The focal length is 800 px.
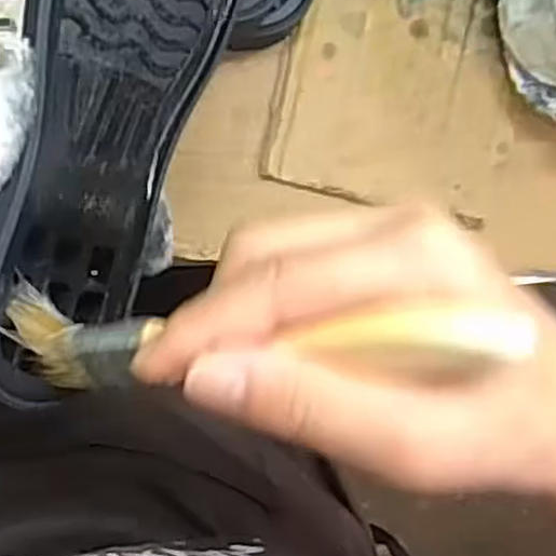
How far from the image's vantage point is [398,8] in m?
0.411

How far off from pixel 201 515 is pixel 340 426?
0.644 ft

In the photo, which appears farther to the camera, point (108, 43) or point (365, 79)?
point (365, 79)

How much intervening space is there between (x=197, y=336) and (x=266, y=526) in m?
0.209

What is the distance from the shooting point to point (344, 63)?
1.327 feet

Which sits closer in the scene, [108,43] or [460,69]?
[108,43]

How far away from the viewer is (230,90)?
0.397 meters

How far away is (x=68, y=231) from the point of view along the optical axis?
0.820 feet

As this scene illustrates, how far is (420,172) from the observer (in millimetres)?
417

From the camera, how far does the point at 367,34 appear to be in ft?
1.338

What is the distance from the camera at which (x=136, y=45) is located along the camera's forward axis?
266mm

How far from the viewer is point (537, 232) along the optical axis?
441mm

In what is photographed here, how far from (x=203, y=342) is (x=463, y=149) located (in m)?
0.262

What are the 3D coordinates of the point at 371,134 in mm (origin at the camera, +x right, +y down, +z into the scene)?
(45, -72, 408)

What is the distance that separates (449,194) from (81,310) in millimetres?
227

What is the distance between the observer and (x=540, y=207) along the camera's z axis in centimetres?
43.9

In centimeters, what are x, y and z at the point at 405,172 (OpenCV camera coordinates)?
(6.2, -5.4, 41.4)

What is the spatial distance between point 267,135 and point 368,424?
23.0cm

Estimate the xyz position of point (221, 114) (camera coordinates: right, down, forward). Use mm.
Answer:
(-29, -82, 398)

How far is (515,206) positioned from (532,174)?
0.063 feet
